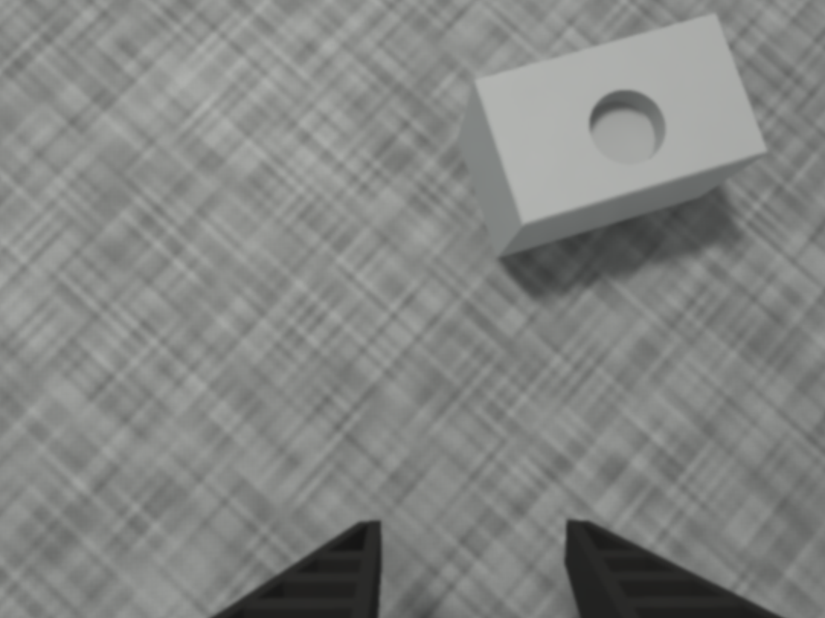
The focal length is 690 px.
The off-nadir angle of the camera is 8°.
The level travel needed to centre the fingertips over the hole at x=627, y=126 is 0.098 meters.
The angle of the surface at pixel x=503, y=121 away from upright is 90°.
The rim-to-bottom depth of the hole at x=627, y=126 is 0.007 meters.
